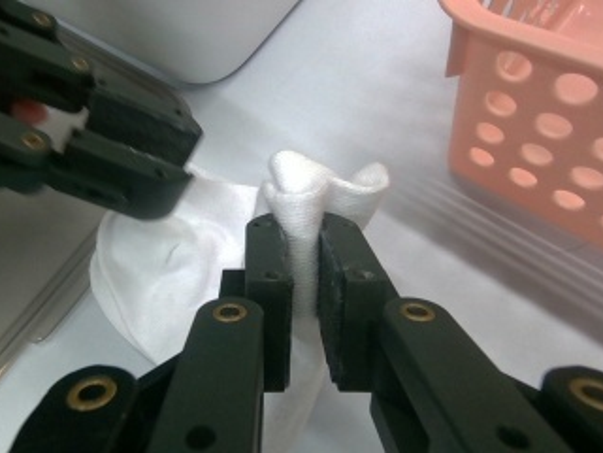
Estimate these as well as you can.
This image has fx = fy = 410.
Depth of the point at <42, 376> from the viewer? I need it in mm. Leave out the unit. 173
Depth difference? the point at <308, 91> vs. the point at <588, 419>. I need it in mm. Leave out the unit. 154
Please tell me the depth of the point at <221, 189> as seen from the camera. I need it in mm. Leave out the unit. 150
